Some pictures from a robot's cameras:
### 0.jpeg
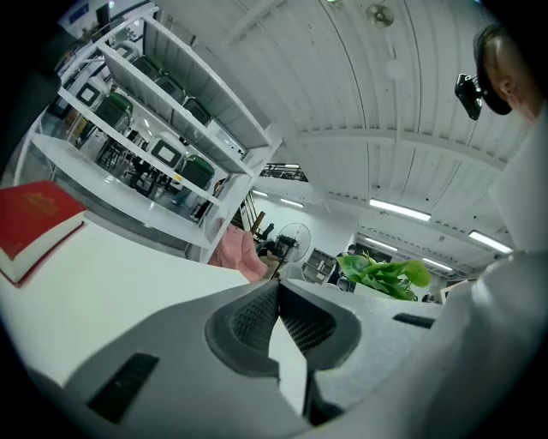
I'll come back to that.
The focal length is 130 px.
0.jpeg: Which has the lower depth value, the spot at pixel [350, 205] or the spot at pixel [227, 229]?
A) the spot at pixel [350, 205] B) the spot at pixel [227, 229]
B
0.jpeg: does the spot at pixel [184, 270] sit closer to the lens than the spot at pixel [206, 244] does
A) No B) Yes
B
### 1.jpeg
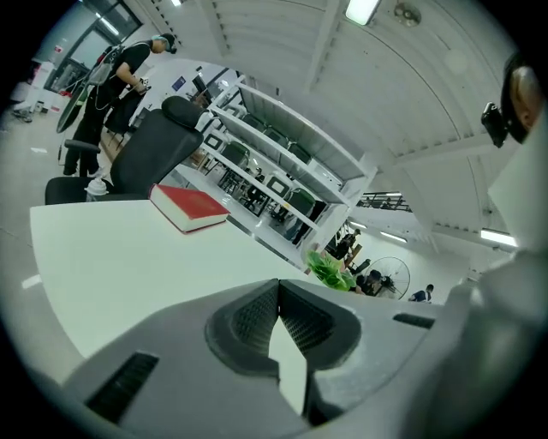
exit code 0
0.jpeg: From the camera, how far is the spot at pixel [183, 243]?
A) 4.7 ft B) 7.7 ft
A
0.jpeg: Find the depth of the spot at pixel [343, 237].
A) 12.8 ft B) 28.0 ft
A
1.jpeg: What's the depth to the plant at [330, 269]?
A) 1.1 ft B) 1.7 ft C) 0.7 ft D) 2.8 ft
A
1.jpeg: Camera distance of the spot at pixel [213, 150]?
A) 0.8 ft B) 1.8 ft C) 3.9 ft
C
